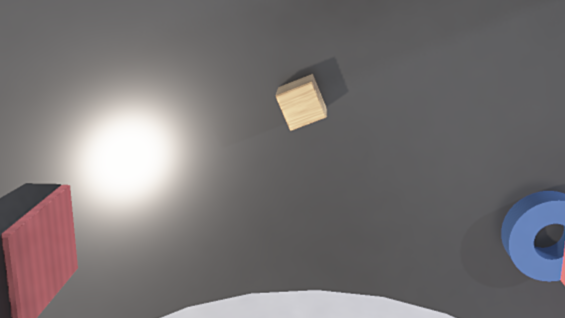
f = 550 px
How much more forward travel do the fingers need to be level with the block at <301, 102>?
27.9 centimeters.

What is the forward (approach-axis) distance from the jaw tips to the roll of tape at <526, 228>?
29.2 centimeters.

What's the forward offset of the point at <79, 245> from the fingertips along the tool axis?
31.0 centimeters.

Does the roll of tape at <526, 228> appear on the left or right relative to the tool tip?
Right.

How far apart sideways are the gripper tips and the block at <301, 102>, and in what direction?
Left: 1.4 centimeters.

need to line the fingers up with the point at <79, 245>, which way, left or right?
Left.

